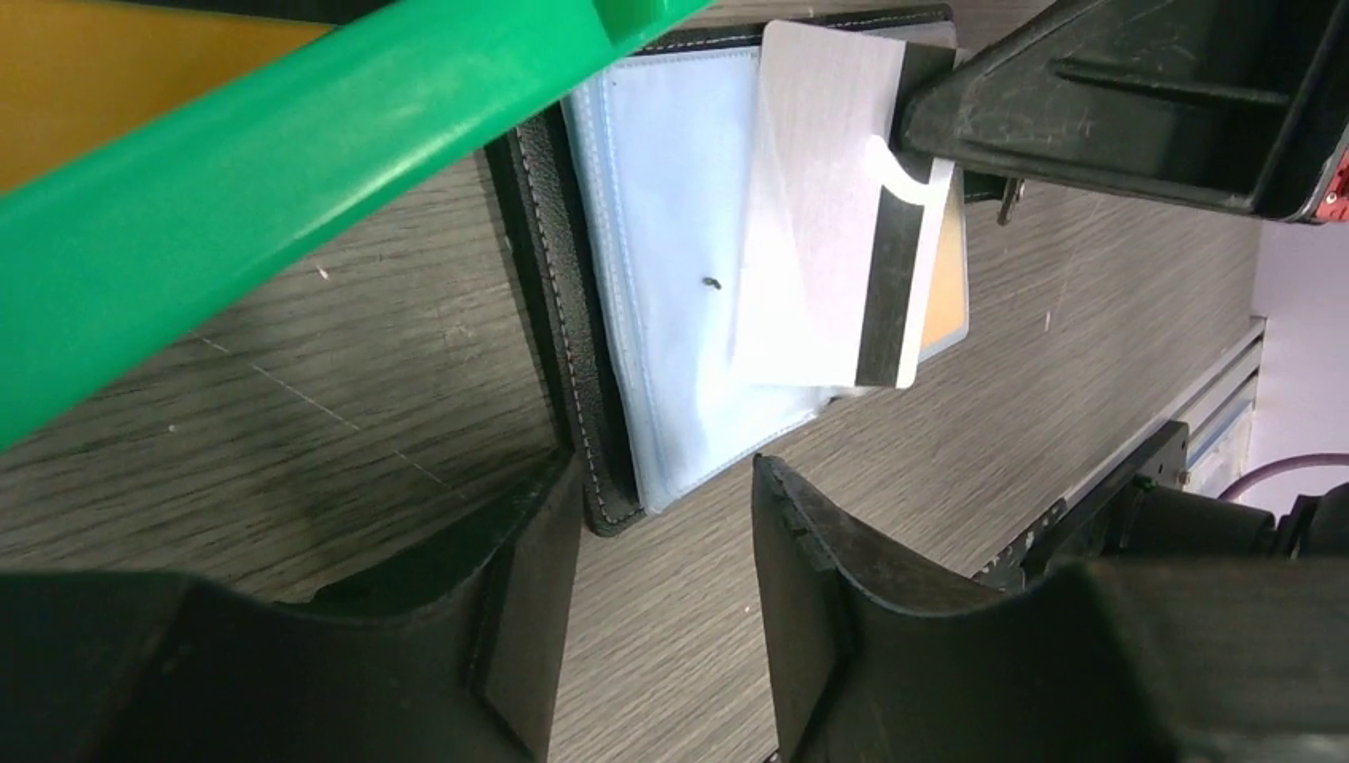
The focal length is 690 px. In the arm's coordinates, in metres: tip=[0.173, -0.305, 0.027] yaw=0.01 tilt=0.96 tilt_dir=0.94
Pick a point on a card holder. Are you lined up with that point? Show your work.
Card holder: at (536, 178)
Spot straight below the gripper: (641, 461)
Offset right in the image ≈ -0.022 m
Offset up in the image ≈ 0.059 m
Image right, in the arm's axes = (cos(yaw), sin(yaw)) = (cos(0.01), sin(0.01)) = (1.000, 0.010)
Image up, in the arm's axes = (-sin(yaw), cos(yaw)) = (-0.010, 1.000)
Move = offset right × image right + offset up × image up = -0.022 × (1.000, 0.010) + 0.059 × (-0.010, 1.000) = (-0.023, 0.059) m
New position = tip + move = (0.173, -0.305) + (-0.023, 0.059) = (0.150, -0.246) m
Distance to move = √((-0.023)² + 0.059²) = 0.063 m
Lined up (within 0.02 m)? 0.063 ≥ 0.02, so no
